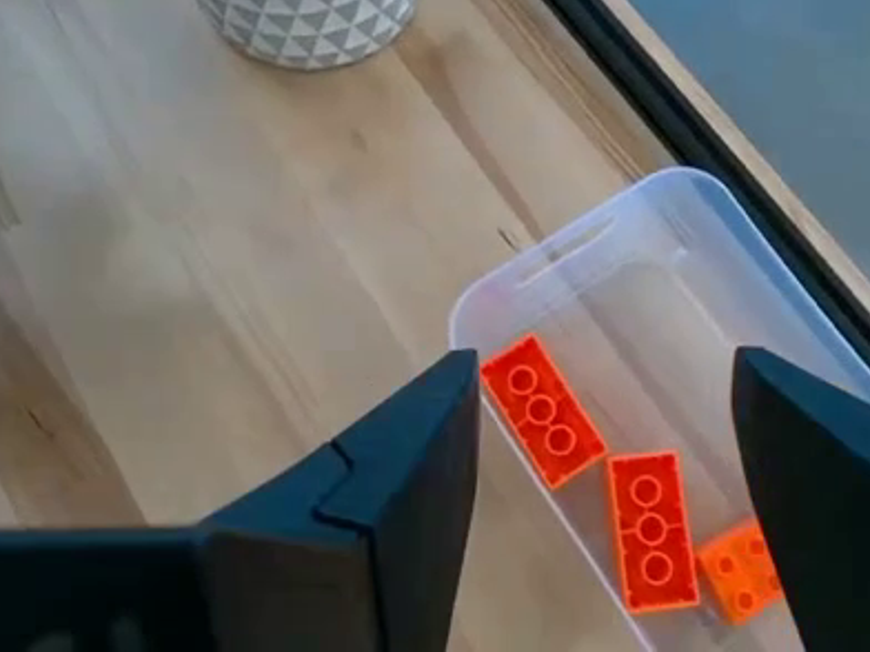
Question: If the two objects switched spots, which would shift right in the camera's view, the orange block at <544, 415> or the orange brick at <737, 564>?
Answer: The orange block

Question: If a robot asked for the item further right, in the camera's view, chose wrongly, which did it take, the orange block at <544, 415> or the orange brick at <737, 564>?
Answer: The orange block

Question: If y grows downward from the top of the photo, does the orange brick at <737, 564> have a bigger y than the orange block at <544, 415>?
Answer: Yes

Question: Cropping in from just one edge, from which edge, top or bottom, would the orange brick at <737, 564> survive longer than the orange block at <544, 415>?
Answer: Top

